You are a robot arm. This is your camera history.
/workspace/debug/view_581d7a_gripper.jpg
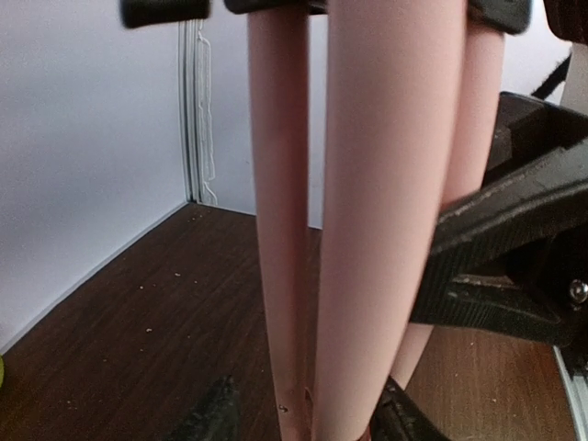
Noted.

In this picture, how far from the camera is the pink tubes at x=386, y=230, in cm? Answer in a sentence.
The camera is separated from the pink tubes at x=386, y=230 by 4.2 centimetres.
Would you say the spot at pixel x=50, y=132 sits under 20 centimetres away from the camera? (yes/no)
no
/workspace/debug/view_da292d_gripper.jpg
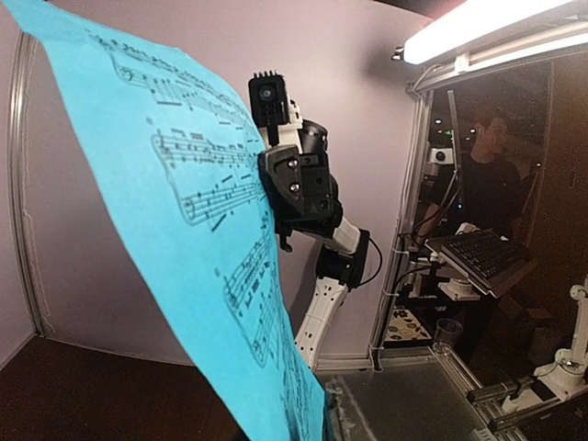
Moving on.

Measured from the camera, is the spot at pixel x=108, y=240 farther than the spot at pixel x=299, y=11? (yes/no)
yes
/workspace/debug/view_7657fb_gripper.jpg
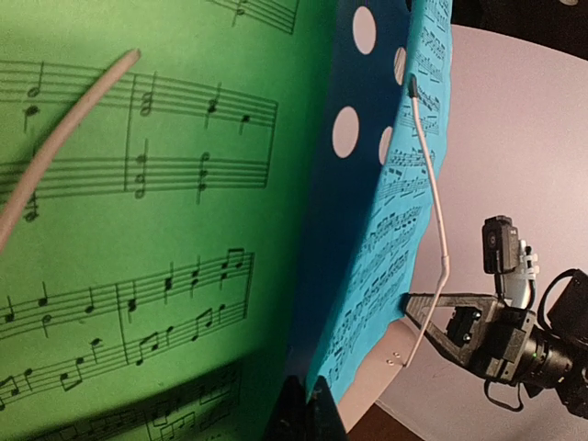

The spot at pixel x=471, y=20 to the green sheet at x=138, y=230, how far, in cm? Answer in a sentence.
The Euclidean distance from the spot at pixel x=471, y=20 to the green sheet at x=138, y=230 measures 384.0 centimetres.
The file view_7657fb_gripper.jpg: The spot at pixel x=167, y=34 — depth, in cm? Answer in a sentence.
The spot at pixel x=167, y=34 is at a depth of 4.8 centimetres.
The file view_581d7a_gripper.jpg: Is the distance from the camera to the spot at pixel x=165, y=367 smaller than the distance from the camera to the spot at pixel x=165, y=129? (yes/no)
yes
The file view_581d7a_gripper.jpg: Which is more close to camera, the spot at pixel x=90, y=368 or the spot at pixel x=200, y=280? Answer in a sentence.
Of the spot at pixel x=90, y=368 and the spot at pixel x=200, y=280, nearest the camera position is the spot at pixel x=90, y=368.
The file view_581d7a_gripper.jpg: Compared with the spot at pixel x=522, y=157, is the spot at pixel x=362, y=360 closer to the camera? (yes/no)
yes
